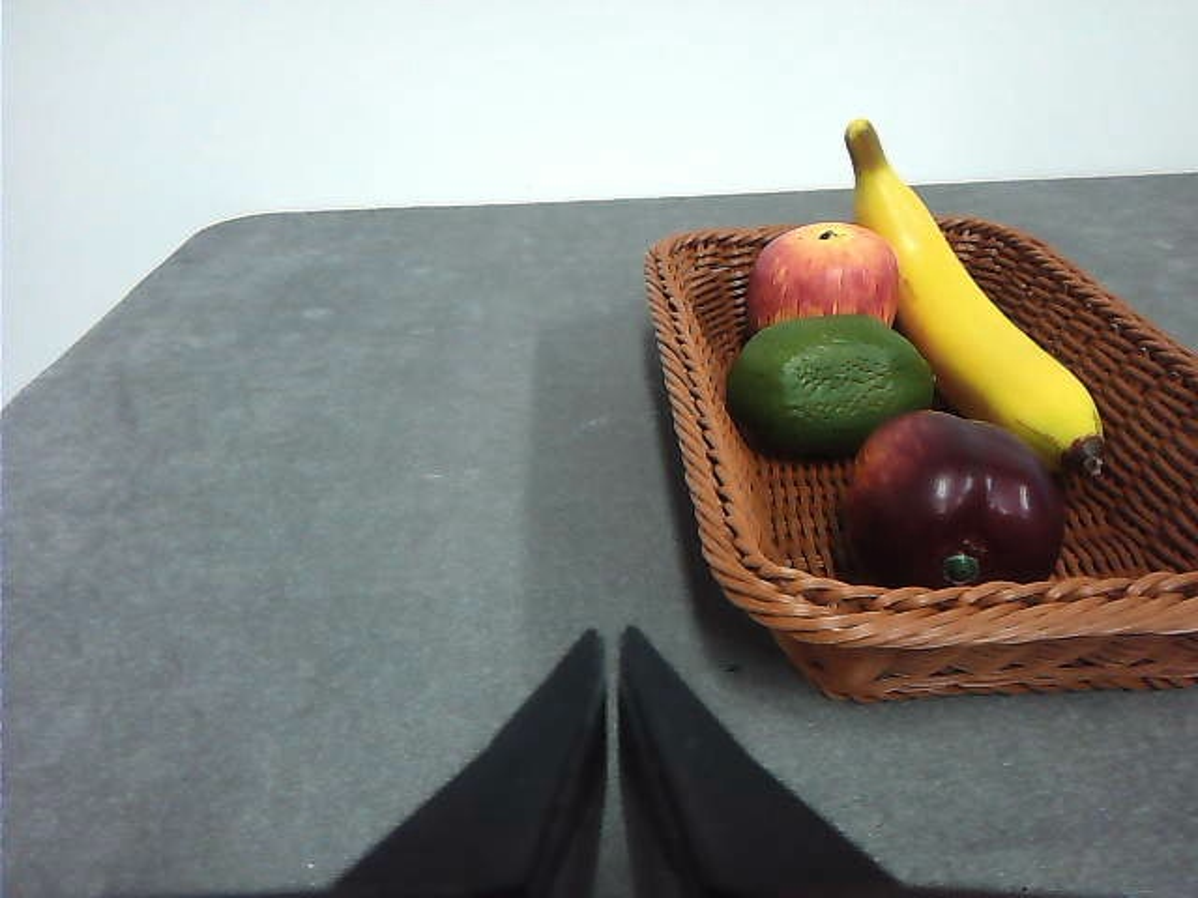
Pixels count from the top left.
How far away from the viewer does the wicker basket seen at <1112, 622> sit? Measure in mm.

206 mm.

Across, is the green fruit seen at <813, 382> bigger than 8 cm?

Nope.

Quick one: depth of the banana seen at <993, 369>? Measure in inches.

13.4 in.

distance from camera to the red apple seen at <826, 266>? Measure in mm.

371 mm.

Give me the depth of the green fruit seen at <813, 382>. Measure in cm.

32.7 cm.

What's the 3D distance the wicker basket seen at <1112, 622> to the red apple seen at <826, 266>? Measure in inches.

8.1 in.

